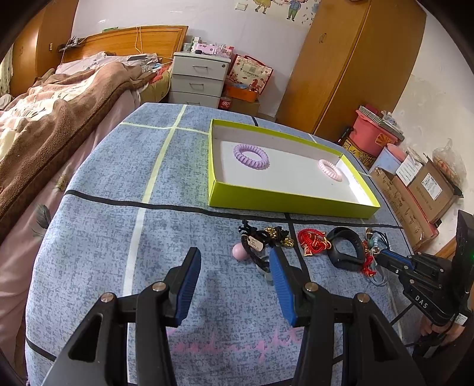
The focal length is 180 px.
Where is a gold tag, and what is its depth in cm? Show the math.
Location: (256, 243)
Edge pixels: (245, 238), (262, 249)
Apparent size = √((262 - 245)² + (249 - 238)²) = 20 px
True size ≈ 1.8 cm
Depth = focal length · true size / apparent size = 180 · 1.8 / 20 = 16.2 cm
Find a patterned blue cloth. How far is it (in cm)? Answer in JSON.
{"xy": [118, 237], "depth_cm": 13.1}
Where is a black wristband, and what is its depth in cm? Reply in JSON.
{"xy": [345, 248], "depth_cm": 19.7}
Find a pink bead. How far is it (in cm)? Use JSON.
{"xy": [239, 251], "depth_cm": 15.0}
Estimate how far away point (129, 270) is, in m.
0.119
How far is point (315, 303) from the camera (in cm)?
6.4
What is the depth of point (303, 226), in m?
0.201
